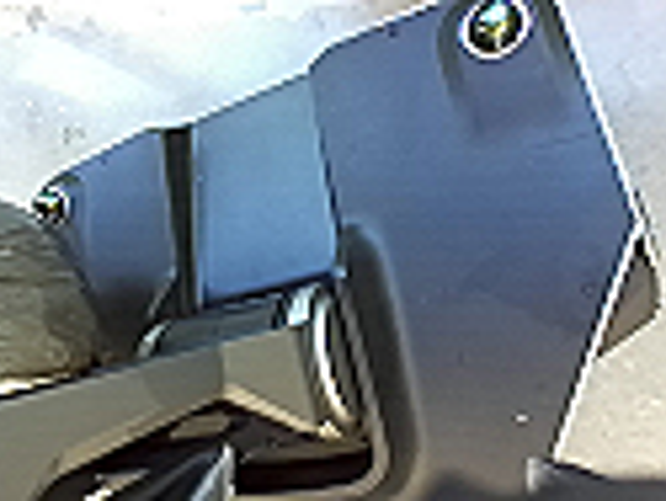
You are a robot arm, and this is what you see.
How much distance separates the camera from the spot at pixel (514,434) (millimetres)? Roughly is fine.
379mm
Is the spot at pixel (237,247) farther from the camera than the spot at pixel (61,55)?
No
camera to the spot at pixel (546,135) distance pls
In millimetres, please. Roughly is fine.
386mm
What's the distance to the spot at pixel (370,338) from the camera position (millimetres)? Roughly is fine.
413mm
